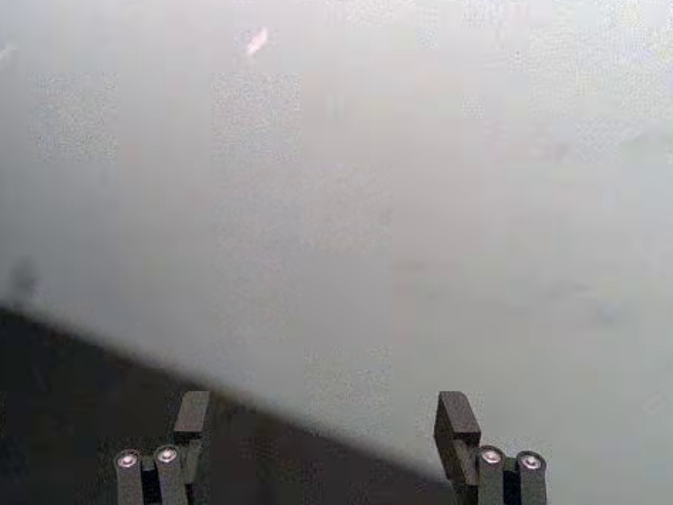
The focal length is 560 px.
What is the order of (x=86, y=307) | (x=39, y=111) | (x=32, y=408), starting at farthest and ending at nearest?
(x=86, y=307)
(x=39, y=111)
(x=32, y=408)

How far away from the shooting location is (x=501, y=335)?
42.8 cm

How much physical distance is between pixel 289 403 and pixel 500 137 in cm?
33.3

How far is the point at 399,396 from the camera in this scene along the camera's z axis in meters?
0.494

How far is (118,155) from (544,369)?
0.482 metres

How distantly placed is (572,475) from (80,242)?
1.961ft

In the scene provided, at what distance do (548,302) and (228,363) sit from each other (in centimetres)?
34.3

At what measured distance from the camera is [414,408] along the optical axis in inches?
19.22

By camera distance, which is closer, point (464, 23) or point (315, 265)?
point (464, 23)

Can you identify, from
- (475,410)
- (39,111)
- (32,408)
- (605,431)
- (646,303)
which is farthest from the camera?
(39,111)

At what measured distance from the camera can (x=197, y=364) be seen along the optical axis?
63.4 centimetres

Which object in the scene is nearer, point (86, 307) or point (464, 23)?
point (464, 23)

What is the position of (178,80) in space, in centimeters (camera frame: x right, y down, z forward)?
(-15.5, -16.9, 53.5)

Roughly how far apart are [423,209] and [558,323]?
0.125m

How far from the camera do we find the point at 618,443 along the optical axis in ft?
1.323

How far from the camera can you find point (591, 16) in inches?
13.48

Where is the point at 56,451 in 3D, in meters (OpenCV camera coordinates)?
(-0.259, 0.184, 0.505)

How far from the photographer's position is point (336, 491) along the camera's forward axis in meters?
0.456

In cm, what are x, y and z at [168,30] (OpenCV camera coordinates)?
(-16.3, -21.6, 52.7)

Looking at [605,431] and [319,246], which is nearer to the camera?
[605,431]

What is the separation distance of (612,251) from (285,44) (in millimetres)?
295

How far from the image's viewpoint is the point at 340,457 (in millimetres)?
496

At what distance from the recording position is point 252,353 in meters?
0.578
